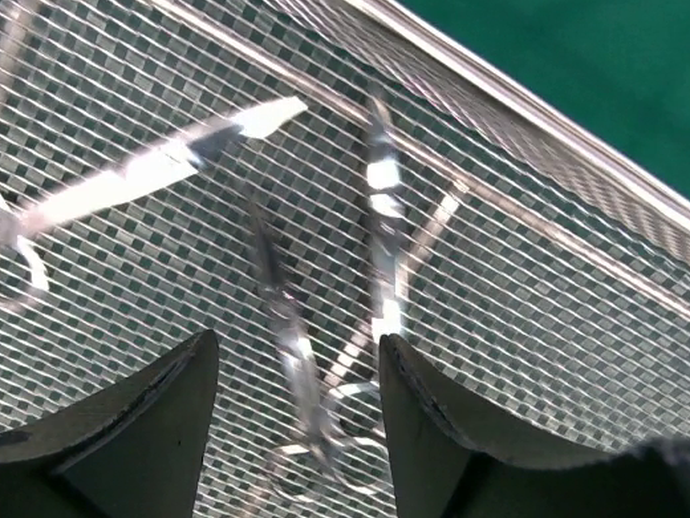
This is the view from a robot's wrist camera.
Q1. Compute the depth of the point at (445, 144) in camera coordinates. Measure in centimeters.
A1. 18.0 centimeters

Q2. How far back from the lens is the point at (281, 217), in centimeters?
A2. 18.5 centimeters

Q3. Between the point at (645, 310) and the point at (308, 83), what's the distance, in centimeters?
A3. 15.2 centimeters

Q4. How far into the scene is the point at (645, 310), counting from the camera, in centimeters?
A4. 20.4 centimeters

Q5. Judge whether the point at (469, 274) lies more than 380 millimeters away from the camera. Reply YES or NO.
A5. NO

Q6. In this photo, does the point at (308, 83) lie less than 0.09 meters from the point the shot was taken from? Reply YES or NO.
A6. NO

